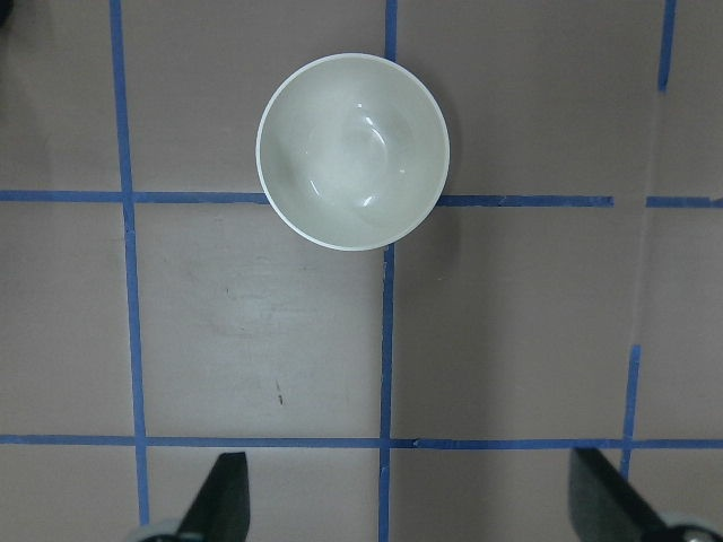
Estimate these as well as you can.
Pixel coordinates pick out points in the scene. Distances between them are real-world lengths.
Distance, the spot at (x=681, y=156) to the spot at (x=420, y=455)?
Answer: 37.5 centimeters
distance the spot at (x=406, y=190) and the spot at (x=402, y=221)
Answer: 4.5 centimeters
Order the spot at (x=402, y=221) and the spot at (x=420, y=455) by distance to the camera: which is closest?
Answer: The spot at (x=402, y=221)
